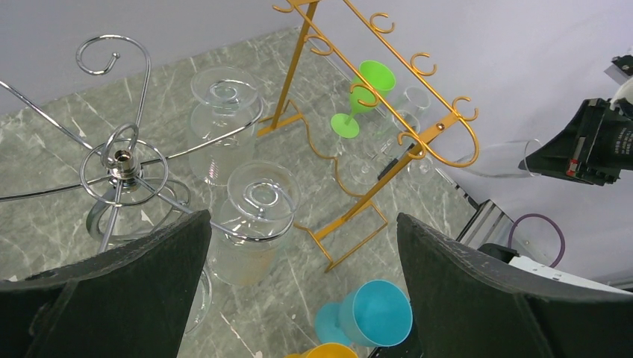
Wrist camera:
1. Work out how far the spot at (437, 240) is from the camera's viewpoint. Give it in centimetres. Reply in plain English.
Around 10.5 centimetres.
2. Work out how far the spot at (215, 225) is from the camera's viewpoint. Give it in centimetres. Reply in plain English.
Around 22.4 centimetres.
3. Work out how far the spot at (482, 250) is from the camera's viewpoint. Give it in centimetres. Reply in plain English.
Around 58.8 centimetres.
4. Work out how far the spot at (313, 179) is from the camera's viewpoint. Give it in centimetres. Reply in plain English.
Around 67.9 centimetres.
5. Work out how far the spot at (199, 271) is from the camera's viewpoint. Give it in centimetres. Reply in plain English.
Around 13.7 centimetres.
